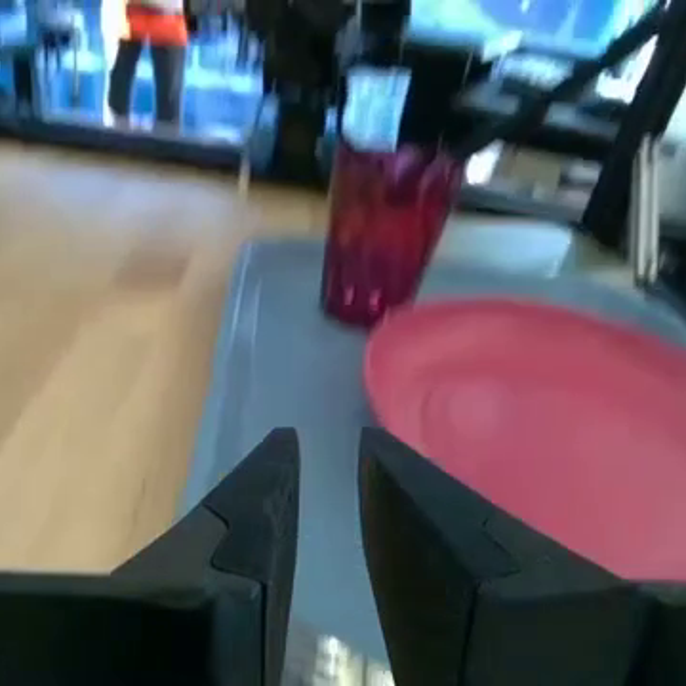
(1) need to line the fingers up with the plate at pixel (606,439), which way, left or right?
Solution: The plate at pixel (606,439)? right.
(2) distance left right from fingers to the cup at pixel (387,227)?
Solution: About 6.5 centimeters right, I think.
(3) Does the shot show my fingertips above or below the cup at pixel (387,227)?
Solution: In the shot, the fingertips are below the cup at pixel (387,227).
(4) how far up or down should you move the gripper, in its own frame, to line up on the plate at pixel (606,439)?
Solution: You'd move 11.4 centimeters down.
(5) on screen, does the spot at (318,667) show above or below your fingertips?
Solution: The spot at (318,667) appears below the fingertips in the image.
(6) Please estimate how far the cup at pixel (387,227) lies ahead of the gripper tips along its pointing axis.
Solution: 30.3 centimeters more.
